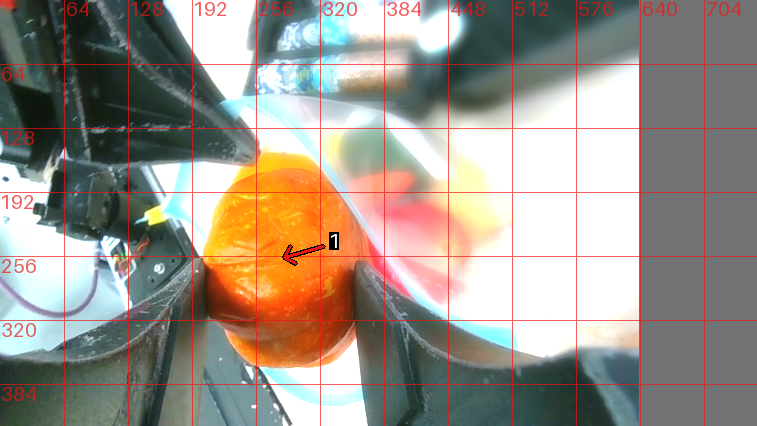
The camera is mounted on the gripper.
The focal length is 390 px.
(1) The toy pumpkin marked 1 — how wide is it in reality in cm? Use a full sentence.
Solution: The toy pumpkin marked 1 has a width of 5 cm.
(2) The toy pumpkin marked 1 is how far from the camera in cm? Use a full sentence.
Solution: The camera's distance to the toy pumpkin marked 1 comes out to 12 cm.
